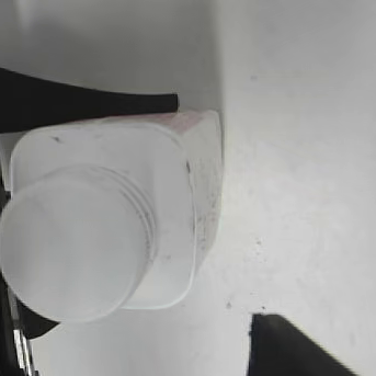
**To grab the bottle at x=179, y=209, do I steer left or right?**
Right

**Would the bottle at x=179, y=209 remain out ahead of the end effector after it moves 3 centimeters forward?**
Yes

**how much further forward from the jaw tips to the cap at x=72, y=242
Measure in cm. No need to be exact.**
3 centimeters

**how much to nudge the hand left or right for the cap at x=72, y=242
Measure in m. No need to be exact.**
0.01 meters left

